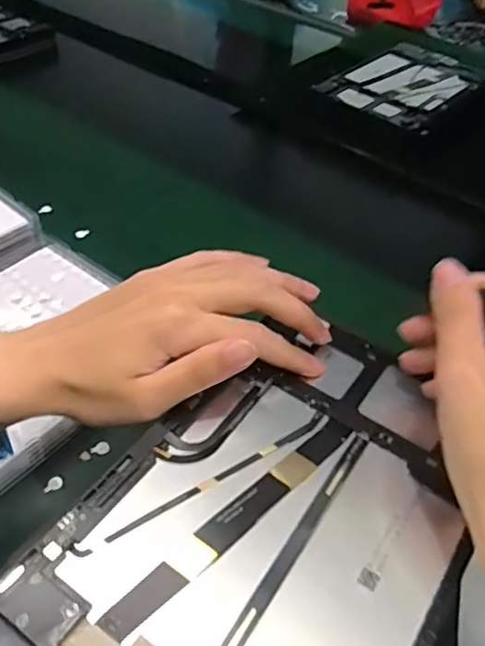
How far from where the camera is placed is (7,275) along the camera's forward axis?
491 mm

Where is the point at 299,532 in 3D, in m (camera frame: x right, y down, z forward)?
(0.024, 0.090, 0.259)

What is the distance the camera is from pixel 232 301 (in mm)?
306

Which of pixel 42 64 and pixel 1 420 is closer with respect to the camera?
pixel 1 420

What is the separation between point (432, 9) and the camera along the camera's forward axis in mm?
1003

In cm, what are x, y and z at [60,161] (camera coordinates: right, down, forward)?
(-20.7, -18.4, 68.5)

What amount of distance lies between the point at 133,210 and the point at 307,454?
0.398 metres

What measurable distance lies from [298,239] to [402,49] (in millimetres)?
420

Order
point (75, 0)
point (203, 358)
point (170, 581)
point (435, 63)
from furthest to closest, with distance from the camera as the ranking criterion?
point (75, 0)
point (435, 63)
point (203, 358)
point (170, 581)

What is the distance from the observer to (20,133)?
2.354 ft

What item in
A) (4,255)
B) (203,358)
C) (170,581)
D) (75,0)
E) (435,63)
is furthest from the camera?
(75,0)

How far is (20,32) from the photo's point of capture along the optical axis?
863mm

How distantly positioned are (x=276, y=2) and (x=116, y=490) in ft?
3.372

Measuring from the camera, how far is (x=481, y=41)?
1005 millimetres

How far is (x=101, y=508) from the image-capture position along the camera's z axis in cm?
26.3

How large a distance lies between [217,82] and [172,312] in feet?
2.044

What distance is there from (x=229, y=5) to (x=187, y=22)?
0.178m

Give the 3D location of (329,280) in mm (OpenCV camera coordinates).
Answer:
(92, -44, 630)

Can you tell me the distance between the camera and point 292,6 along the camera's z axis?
1073mm

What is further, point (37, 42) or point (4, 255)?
point (37, 42)

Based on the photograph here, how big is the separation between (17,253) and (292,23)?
81.0 cm

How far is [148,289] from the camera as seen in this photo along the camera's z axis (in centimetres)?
31.0

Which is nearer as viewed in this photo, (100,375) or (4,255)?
(100,375)
